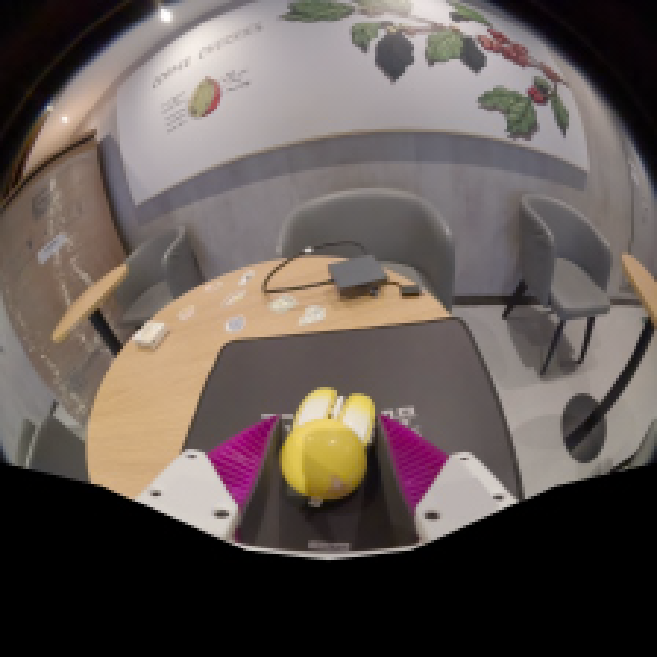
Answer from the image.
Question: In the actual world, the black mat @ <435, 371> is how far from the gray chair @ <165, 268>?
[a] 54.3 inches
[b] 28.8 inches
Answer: [a] 54.3 inches

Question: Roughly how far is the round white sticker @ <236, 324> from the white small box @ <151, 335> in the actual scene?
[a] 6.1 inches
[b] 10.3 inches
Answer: [a] 6.1 inches

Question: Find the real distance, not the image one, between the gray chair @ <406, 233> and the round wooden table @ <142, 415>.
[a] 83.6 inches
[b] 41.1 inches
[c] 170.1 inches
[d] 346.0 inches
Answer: [b] 41.1 inches

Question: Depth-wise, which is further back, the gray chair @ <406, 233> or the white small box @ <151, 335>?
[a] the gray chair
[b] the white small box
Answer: [a] the gray chair

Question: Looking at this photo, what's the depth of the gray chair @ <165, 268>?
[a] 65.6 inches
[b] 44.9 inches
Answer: [b] 44.9 inches

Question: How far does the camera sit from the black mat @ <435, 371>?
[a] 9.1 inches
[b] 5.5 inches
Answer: [a] 9.1 inches

